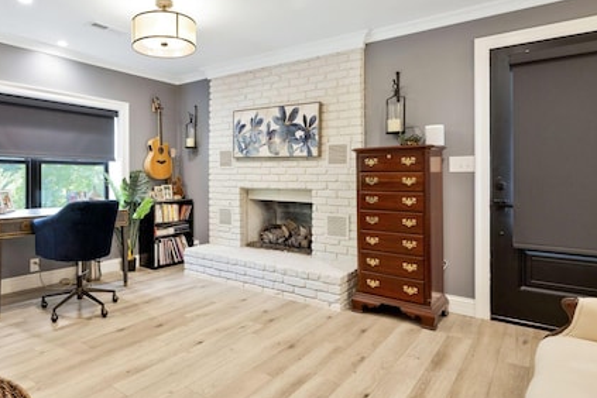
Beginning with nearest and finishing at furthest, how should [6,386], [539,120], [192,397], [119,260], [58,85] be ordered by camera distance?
[6,386] → [192,397] → [539,120] → [58,85] → [119,260]

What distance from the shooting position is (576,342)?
1885 millimetres

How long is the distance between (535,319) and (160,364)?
8.66 feet

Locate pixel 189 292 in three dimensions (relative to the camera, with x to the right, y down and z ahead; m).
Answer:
(-1.03, 0.87, 3.60)

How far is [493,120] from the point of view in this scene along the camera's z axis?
318 centimetres

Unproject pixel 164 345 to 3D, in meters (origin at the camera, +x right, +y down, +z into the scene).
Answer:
(-0.89, 0.95, 2.51)

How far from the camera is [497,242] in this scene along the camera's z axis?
325 centimetres

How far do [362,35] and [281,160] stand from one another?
1.43 m

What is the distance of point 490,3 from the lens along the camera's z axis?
3107 millimetres

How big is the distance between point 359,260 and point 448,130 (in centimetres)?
127

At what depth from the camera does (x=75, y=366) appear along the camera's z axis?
7.10 feet

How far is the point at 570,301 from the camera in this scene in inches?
79.6

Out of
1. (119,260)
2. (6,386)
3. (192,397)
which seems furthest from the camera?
(119,260)

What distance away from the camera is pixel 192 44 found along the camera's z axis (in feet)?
8.32

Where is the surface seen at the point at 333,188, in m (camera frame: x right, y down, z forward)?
(0.31, -0.11, 3.91)

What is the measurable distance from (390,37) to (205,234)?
9.88ft

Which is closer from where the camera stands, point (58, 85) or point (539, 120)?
point (539, 120)

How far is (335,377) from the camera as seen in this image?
7.45ft

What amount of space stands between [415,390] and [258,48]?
3.20 meters

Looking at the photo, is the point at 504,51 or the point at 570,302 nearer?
the point at 570,302

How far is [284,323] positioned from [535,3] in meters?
2.93

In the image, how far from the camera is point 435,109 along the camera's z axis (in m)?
3.41

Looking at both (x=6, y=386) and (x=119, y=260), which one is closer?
(x=6, y=386)
